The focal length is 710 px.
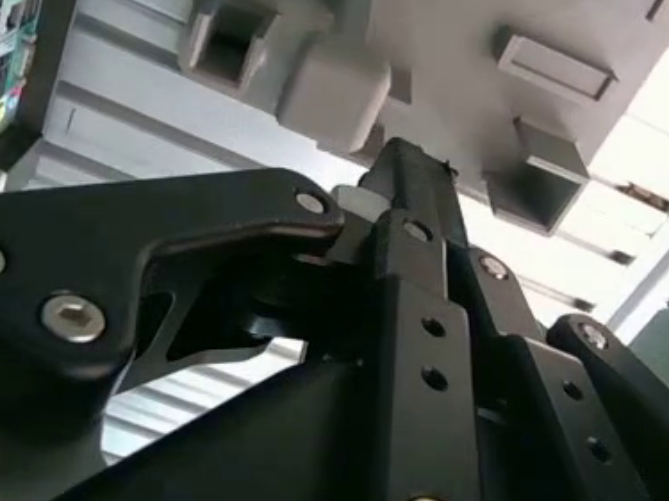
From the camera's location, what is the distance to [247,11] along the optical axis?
323 mm

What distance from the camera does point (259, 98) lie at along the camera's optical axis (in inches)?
14.20

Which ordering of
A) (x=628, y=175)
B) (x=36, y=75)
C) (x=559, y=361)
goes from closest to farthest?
(x=559, y=361) < (x=36, y=75) < (x=628, y=175)

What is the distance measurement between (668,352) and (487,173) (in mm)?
1307

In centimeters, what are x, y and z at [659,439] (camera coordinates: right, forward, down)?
(4.9, 10.5, 2.8)

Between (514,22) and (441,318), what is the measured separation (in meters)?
0.264

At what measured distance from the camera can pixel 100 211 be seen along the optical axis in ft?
0.301

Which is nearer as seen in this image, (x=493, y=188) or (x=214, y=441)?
(x=214, y=441)

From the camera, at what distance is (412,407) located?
8.0cm

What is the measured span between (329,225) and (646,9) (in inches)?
10.32

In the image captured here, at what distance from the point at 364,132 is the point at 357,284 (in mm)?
111

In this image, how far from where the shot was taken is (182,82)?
364mm

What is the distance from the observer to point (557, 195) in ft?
1.133

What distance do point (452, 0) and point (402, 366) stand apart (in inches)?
10.82

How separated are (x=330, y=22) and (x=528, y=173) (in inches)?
5.12

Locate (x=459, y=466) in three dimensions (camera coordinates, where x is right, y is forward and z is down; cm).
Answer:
(1.3, 7.5, 2.3)

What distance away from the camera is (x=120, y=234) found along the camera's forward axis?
0.090m

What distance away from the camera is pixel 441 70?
0.343m

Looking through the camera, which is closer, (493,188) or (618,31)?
(618,31)

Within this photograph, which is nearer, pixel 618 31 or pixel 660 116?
pixel 618 31

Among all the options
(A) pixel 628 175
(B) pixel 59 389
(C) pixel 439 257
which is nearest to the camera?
(B) pixel 59 389

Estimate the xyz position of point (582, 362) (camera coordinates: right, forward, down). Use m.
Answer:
(0.037, 0.105, 0.017)

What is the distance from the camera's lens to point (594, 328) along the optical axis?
123 millimetres
